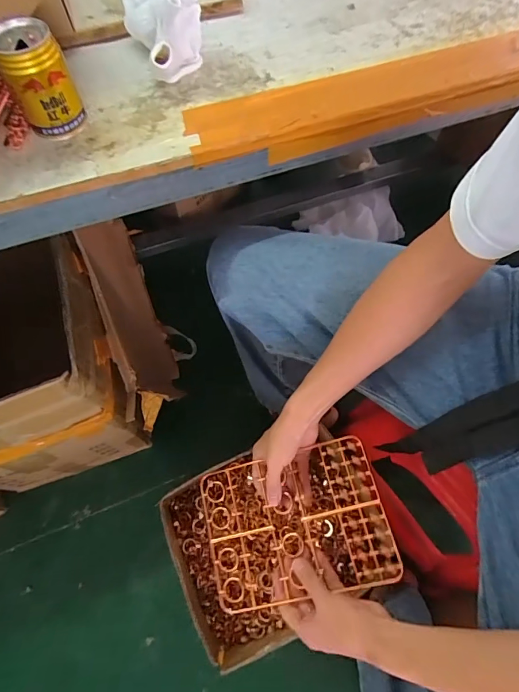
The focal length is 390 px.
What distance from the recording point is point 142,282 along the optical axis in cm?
103.4

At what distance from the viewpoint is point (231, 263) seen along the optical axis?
1.685ft

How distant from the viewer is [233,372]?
3.493 feet

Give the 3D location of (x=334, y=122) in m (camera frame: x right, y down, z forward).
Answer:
(0.088, -0.265, 0.454)

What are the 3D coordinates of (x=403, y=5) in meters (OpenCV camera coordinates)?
(0.200, -0.474, 0.532)

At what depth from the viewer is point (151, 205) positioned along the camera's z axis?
0.482 m

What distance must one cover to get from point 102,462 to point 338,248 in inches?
29.11

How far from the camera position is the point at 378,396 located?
487 millimetres

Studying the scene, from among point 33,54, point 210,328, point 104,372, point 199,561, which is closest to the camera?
point 33,54

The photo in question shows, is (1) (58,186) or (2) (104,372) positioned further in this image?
(2) (104,372)

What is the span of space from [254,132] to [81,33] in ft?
0.937

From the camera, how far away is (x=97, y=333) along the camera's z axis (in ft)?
2.250

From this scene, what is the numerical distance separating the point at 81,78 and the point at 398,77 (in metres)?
0.392

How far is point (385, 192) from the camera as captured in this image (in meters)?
1.151

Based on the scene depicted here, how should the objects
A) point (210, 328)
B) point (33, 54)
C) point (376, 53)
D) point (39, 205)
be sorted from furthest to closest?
point (210, 328) → point (376, 53) → point (39, 205) → point (33, 54)

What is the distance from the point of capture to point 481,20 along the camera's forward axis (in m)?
0.515

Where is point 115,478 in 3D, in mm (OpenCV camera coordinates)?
(-343, 312, 932)

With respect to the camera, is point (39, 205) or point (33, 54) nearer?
point (33, 54)

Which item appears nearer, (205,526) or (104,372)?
(104,372)

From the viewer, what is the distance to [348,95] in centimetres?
46.2

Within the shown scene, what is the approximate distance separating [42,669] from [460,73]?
1.232m

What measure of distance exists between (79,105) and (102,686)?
101.3 centimetres

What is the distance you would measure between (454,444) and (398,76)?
0.443 m
